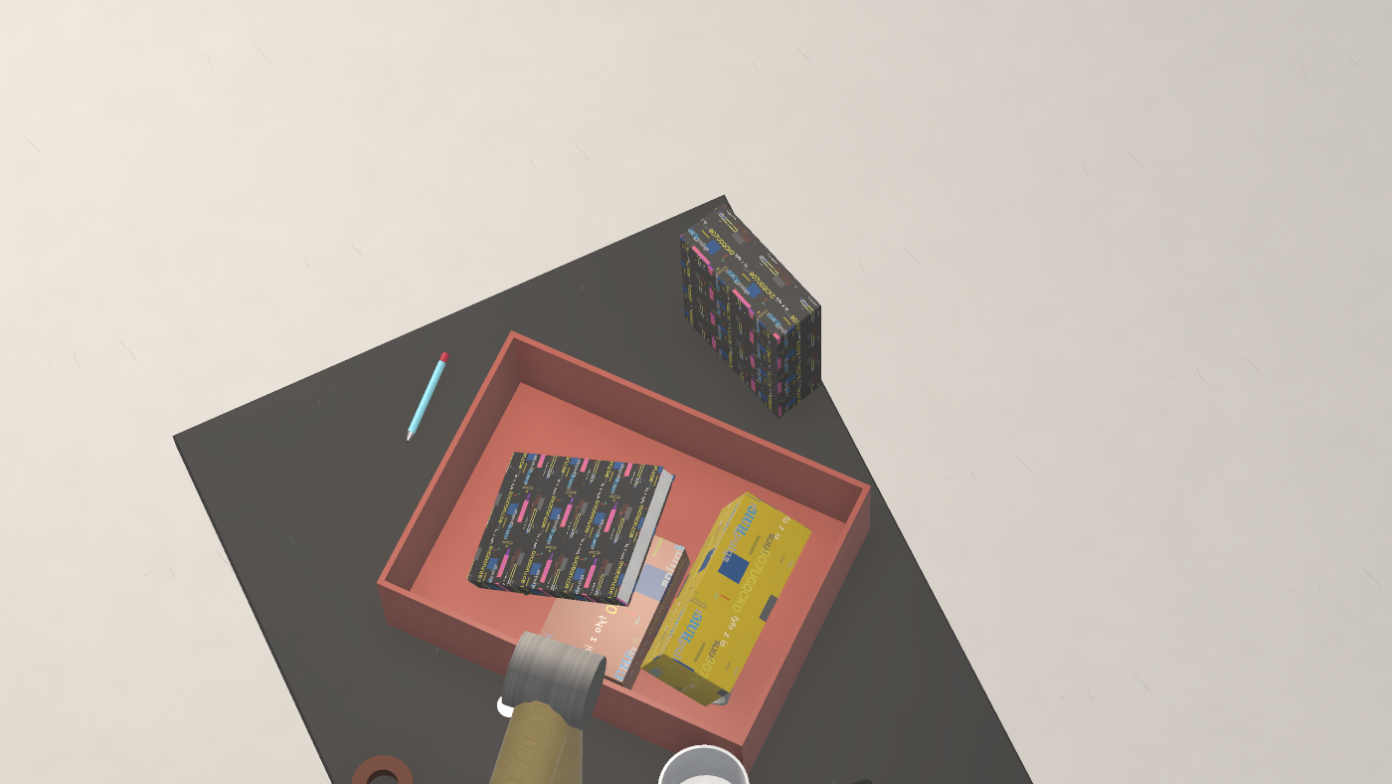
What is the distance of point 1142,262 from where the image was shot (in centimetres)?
583.8

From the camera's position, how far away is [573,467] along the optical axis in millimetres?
4628

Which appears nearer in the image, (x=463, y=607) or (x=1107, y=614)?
(x=463, y=607)

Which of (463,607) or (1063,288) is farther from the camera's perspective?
(1063,288)

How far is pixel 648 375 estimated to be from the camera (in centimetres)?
478.4

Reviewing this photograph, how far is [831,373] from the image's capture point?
5.789m

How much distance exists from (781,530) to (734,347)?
24.5 cm

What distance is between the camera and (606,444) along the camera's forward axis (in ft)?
15.591

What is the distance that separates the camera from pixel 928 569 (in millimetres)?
5686

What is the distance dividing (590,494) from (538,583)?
10.2cm

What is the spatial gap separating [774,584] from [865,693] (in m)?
0.176

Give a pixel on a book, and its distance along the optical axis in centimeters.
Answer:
[571, 528], 459.2 centimeters

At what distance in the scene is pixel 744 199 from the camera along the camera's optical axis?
231.69 inches

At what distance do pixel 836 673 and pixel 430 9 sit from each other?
5.348 ft

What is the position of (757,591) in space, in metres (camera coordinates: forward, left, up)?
(4.540, -0.060, -0.196)

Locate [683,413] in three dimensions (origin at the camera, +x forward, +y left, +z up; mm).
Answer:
(4644, 12, -21)

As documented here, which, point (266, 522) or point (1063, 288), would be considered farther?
point (1063, 288)

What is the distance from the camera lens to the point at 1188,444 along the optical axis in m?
5.741
